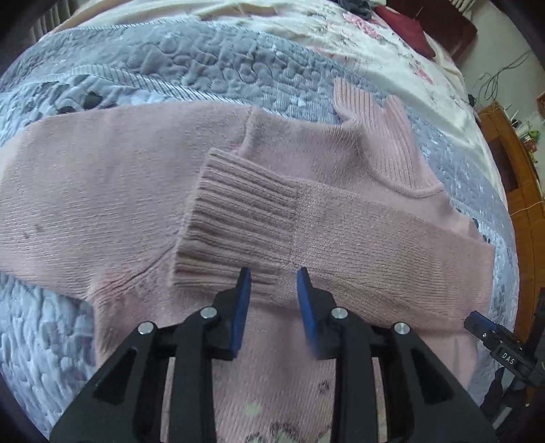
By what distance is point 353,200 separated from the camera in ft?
0.57

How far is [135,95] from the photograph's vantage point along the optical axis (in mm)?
138

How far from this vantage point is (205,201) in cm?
12.0

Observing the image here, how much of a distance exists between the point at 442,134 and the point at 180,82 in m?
0.46

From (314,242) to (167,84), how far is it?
204 millimetres

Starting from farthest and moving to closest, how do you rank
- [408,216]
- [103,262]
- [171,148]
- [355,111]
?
[355,111]
[408,216]
[171,148]
[103,262]

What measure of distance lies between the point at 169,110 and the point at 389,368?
0.22m

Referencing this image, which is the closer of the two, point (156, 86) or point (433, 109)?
point (156, 86)

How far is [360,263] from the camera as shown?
158 millimetres

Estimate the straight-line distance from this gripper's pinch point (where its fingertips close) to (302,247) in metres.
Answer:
0.03

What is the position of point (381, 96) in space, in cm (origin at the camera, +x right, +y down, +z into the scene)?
(17.7, -20.8, 26.3)

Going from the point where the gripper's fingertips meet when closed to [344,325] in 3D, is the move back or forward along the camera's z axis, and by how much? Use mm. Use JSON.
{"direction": "back", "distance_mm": 60}

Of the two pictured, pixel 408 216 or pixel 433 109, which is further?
pixel 433 109

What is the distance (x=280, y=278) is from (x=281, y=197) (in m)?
0.06

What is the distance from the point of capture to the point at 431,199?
21.1 centimetres

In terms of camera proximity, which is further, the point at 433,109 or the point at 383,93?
the point at 433,109

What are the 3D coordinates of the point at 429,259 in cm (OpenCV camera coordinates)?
(17.6, 4.1, 18.5)

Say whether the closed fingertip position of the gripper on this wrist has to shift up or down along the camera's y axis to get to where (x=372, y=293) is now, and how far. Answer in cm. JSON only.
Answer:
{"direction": "down", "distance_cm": 2.2}

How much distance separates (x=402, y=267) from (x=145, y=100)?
0.29 m

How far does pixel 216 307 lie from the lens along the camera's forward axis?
0.08m

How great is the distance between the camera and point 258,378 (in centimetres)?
10.6

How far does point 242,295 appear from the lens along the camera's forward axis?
0.09 metres

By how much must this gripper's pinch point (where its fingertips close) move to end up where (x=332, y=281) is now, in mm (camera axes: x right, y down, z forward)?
(43, 8, 14)

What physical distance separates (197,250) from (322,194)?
104 mm

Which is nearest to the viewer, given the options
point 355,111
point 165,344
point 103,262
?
point 165,344

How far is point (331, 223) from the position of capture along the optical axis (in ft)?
0.53

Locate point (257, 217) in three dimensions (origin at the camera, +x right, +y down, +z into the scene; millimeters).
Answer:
(-11, -4, 137)
